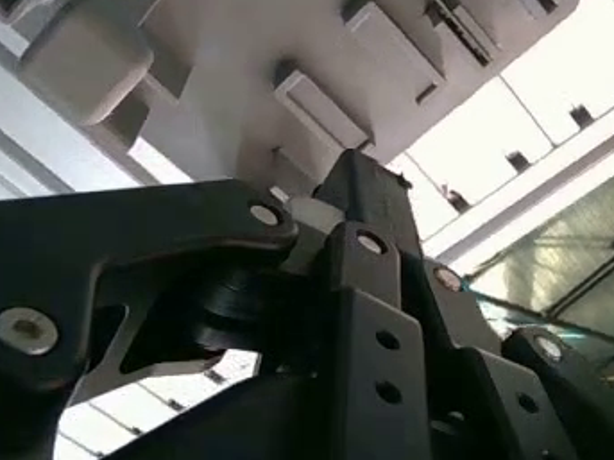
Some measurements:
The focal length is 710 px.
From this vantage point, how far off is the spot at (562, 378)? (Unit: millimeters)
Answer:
Approx. 113 mm.
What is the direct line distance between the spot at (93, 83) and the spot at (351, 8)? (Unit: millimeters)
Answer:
Approx. 161 mm.
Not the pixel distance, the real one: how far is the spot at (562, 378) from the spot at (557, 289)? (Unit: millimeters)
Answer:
Approx. 1446 mm.
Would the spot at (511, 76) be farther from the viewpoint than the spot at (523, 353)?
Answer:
Yes.
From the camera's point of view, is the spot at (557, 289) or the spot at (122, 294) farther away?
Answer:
The spot at (557, 289).
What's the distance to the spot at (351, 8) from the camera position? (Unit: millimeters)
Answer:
Approx. 334 mm.
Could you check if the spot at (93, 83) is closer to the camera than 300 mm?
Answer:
Yes.
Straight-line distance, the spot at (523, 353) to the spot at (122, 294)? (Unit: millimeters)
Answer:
Approx. 67 mm.
